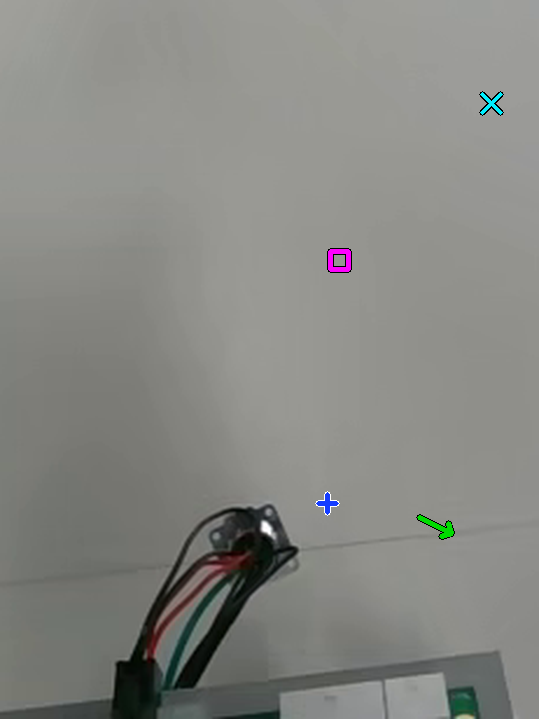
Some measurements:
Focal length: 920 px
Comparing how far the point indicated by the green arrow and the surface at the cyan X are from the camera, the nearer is the point indicated by the green arrow.
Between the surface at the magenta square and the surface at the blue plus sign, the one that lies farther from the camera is the surface at the magenta square.
